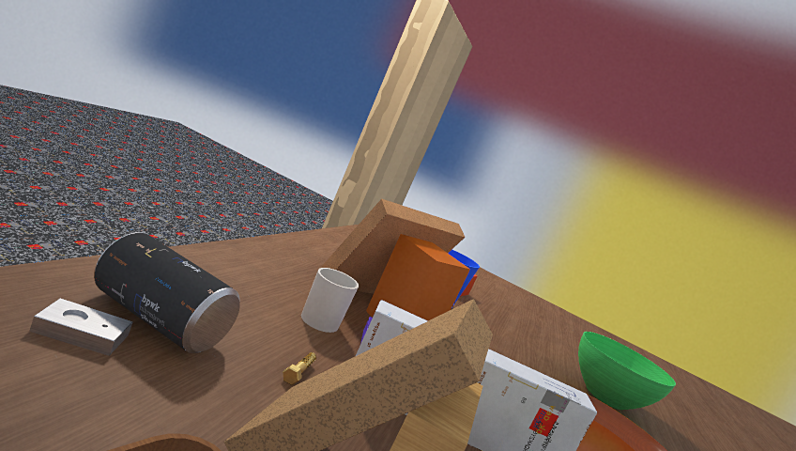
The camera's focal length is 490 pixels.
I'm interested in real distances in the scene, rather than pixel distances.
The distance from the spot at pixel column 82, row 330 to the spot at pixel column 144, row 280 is 6 centimeters.
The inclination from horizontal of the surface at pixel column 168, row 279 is 44°.
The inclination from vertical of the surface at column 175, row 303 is 23°.
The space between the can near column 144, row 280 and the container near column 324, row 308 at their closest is 13 centimeters.
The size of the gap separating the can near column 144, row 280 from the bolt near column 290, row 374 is 6 centimeters.
